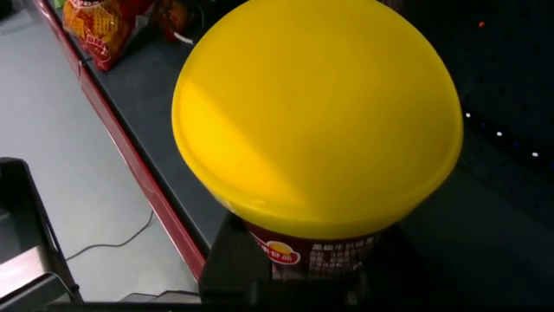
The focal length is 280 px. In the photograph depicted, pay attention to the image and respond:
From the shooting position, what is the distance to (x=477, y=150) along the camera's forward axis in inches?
11.66

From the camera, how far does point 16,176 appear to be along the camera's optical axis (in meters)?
0.53

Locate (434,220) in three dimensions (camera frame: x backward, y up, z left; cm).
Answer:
(-29.6, -6.8, -16.6)

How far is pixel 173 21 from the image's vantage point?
535 mm

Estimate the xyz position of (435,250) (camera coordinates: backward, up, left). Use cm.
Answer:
(-28.2, -9.5, -15.9)

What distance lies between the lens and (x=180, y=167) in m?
0.36

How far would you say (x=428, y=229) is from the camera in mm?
292

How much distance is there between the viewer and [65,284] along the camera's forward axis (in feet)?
1.43

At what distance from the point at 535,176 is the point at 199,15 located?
57.4 centimetres

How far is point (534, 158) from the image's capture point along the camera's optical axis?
0.26 m

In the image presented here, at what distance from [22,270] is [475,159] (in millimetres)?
613

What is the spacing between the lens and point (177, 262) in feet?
3.26

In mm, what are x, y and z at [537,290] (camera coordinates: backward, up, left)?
(-256, -123, -236)

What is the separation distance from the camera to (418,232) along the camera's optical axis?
29.1 cm
